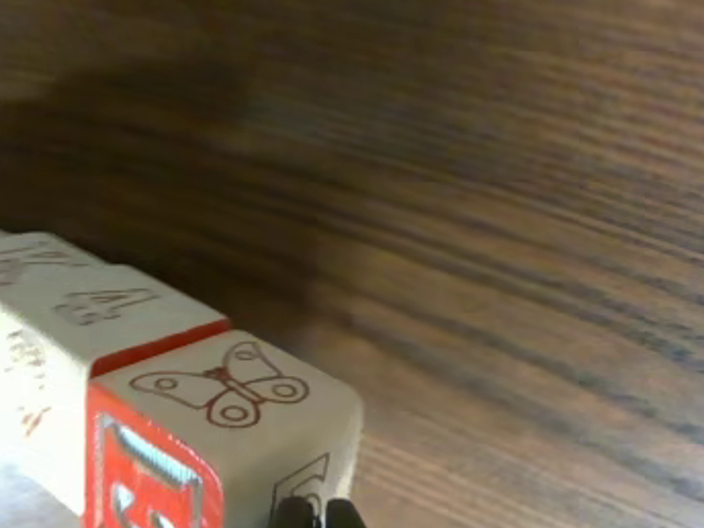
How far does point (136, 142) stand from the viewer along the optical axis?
0.445 ft

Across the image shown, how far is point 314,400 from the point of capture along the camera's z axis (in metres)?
0.099

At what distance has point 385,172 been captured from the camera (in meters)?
0.121

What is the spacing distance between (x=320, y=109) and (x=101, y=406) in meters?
0.064

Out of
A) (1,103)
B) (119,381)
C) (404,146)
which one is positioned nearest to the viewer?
(119,381)

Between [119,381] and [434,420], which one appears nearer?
[119,381]

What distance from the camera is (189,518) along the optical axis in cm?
8.6

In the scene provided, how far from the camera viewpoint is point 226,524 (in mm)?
84

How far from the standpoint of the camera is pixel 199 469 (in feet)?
0.276

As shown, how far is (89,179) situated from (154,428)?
0.074m

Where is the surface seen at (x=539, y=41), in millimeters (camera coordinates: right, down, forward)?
(29, -35, 108)

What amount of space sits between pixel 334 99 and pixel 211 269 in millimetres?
44

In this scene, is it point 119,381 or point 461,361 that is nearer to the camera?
point 119,381

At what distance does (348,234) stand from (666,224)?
0.175 feet

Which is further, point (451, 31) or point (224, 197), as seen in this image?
point (224, 197)

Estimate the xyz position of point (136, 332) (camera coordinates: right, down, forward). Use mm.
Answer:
(-35, 11, 105)

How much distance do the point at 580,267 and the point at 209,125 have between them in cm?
7.3

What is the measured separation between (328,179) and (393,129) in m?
0.015

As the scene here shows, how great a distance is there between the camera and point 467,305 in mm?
122

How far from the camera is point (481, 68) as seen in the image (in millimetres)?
111

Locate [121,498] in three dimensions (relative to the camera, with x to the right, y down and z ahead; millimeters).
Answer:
(-33, 34, 93)

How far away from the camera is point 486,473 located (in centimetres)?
12.9

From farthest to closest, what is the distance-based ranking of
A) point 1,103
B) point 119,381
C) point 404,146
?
point 1,103 → point 404,146 → point 119,381
